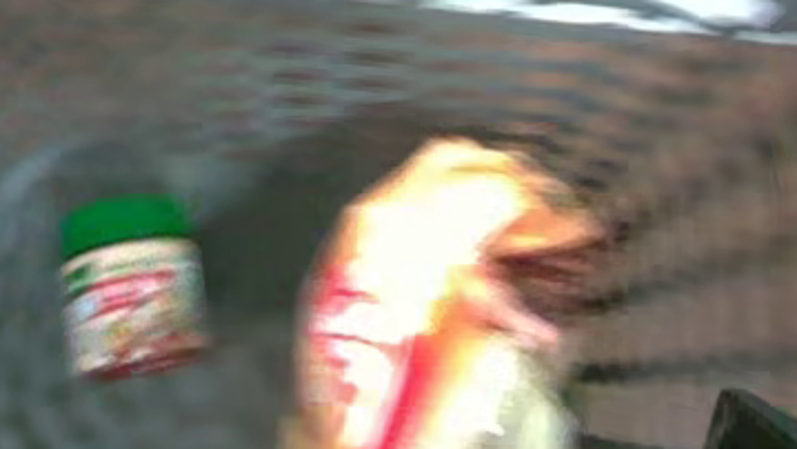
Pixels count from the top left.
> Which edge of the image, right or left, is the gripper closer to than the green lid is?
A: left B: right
B: right
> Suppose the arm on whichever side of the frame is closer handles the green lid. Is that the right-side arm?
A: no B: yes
A: no
